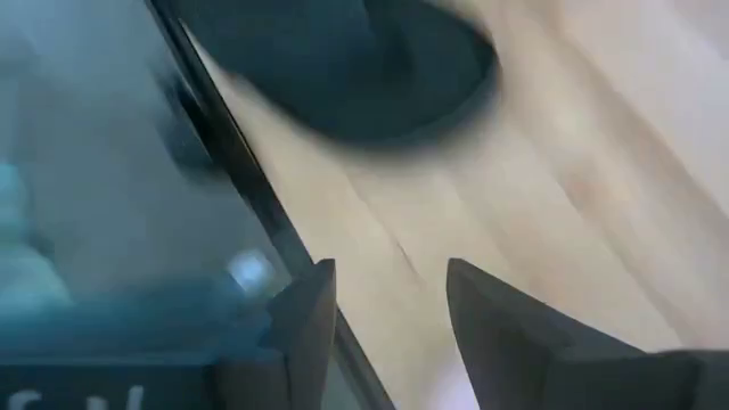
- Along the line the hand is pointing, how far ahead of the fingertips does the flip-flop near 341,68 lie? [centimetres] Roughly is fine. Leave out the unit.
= 13
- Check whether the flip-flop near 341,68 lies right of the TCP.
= no
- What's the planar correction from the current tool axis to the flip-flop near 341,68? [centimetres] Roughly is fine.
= 2 left and 6 up
